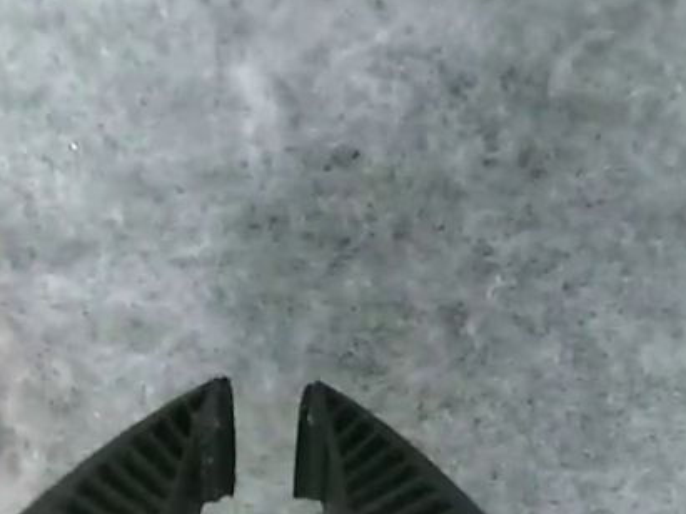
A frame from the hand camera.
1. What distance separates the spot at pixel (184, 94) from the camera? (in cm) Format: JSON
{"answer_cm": 13.1}
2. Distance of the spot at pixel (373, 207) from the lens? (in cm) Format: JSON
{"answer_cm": 13.5}
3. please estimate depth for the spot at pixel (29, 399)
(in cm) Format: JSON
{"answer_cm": 13.4}
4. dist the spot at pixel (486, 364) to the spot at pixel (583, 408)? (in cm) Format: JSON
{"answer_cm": 2.1}
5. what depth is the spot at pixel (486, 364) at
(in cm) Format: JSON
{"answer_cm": 14.1}
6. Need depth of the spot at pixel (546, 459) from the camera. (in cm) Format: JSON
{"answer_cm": 14.5}
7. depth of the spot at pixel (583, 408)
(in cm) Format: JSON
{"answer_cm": 14.4}
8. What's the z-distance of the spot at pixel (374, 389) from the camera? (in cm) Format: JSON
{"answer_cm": 13.9}
